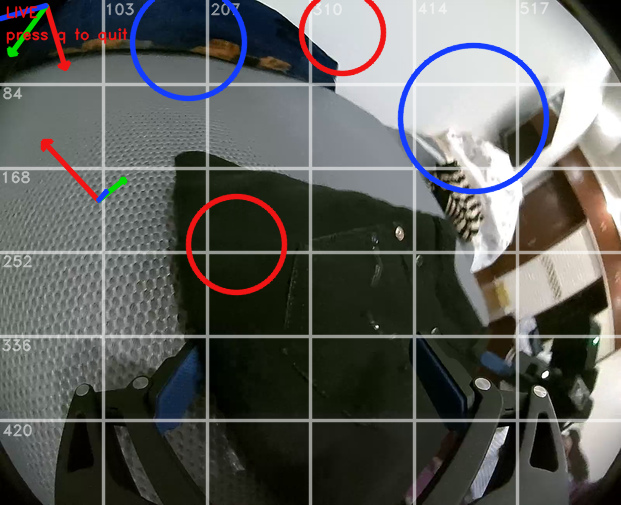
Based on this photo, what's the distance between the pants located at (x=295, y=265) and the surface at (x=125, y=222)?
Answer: ~9.8 centimetres
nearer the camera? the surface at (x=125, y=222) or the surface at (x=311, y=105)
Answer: The surface at (x=125, y=222)
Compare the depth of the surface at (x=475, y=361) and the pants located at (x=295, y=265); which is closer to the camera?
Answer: The pants located at (x=295, y=265)
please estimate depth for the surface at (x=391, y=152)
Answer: ~43.9 centimetres
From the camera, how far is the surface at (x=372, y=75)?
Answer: ~45.4 centimetres
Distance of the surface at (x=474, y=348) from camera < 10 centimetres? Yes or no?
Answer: No
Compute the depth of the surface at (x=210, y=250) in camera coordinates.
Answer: ~10.3 centimetres
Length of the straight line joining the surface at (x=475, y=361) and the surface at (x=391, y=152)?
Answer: ~41.8 centimetres
